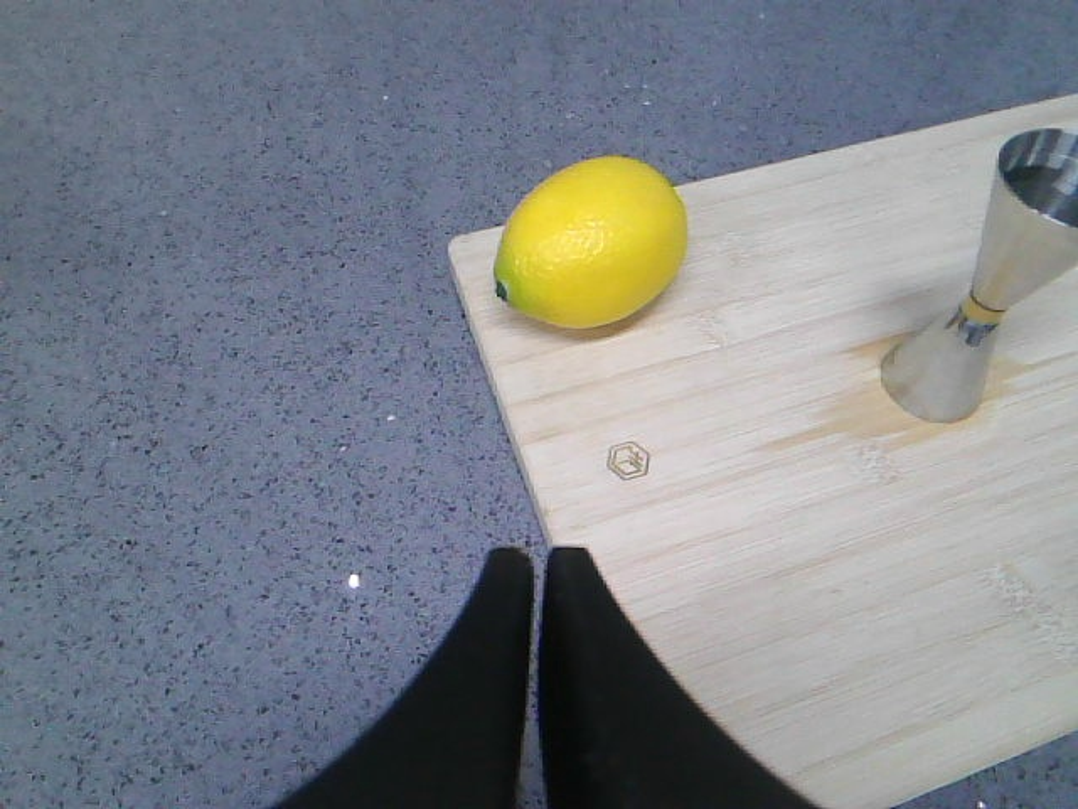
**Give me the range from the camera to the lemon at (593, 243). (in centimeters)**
31.8

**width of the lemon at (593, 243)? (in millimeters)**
70

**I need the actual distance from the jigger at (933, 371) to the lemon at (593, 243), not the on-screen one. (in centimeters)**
14.5

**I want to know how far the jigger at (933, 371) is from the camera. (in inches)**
13.1

